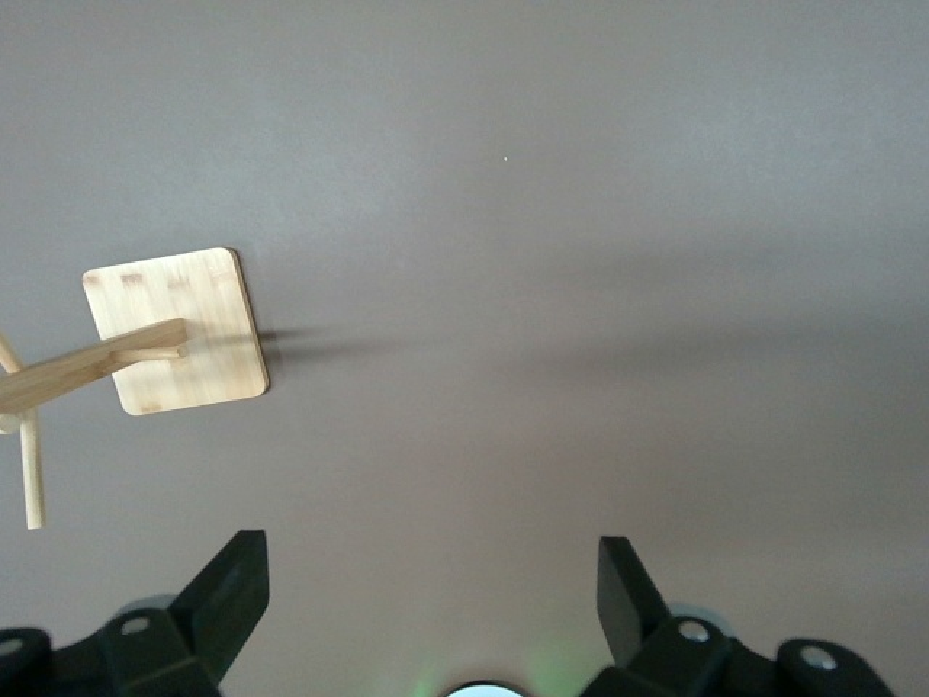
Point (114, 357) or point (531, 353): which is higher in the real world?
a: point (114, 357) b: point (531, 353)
a
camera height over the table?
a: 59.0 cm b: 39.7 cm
a
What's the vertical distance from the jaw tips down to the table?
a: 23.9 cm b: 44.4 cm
b
